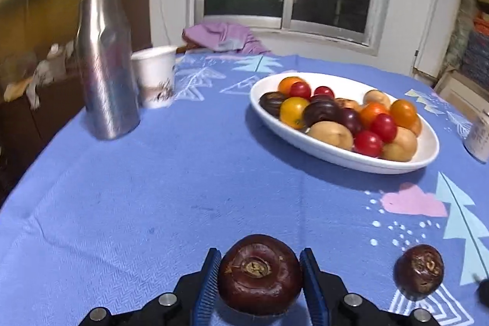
Of the large dark fruit near (259, 274) and the white plate, the lower depth value goes to the large dark fruit.
As far as I can tell, the paper cup near (154, 65) is 259 millimeters from the camera.
Width-wise, the large dark fruit near (259, 274) comes in at 40 millimeters.
The depth of the purple cloth near (221, 37) is 916 millimeters.
